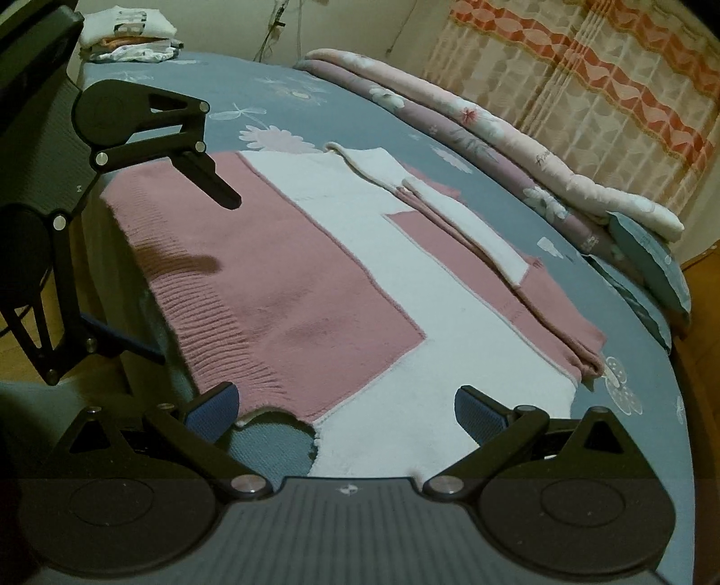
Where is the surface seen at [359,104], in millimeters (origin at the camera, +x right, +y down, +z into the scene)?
(39, -697, 1004)

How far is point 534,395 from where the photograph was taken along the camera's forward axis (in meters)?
0.242

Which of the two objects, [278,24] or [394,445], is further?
[278,24]

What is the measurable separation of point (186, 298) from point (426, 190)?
39.0 cm

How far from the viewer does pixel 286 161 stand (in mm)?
381

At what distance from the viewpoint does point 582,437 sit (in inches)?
2.55

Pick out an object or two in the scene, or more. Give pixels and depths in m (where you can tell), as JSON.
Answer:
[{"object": "blue bed sheet", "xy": [314, 103]}, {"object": "curtain", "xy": [585, 90], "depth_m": 1.484}]

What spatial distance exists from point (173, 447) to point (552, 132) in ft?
8.373

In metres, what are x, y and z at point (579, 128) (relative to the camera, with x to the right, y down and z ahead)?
(1.556, -1.204, 1.623)

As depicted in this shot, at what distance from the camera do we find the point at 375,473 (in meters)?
0.158

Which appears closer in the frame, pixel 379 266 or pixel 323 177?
pixel 379 266

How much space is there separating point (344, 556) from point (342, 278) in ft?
0.755

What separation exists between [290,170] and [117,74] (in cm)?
64.5

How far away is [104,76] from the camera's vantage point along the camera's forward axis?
476mm

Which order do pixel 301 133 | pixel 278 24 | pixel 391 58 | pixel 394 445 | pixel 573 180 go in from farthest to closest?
pixel 391 58
pixel 278 24
pixel 573 180
pixel 301 133
pixel 394 445

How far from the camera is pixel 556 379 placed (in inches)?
10.52

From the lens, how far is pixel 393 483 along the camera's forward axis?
5.7 centimetres

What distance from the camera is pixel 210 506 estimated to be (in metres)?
0.046
